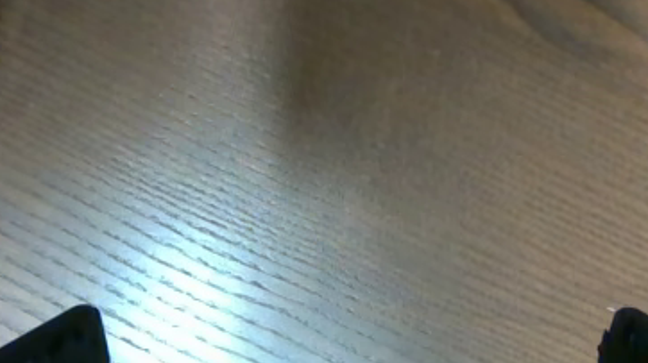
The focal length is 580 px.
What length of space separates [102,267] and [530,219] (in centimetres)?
15.8

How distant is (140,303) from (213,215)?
0.138ft

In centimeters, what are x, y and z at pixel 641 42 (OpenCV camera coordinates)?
(11.9, -5.2, 20.9)

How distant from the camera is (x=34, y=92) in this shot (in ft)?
0.684

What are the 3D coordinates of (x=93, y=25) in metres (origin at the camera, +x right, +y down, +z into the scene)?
(-0.082, -0.056, 0.206)

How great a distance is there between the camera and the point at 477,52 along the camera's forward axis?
209 mm

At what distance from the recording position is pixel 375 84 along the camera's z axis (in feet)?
0.688

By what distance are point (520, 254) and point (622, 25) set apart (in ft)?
0.308

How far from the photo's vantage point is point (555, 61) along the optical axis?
0.209 metres

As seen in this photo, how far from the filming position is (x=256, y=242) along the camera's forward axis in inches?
8.52

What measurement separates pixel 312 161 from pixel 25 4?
11.6cm

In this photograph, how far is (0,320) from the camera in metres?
0.219

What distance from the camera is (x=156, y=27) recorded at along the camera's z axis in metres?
0.206

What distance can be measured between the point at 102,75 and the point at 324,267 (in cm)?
10.6

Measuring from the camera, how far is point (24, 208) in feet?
0.701

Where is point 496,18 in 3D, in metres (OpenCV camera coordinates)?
(0.063, -0.060, 0.207)

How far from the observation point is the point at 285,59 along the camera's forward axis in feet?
0.683

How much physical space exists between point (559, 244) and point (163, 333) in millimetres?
151
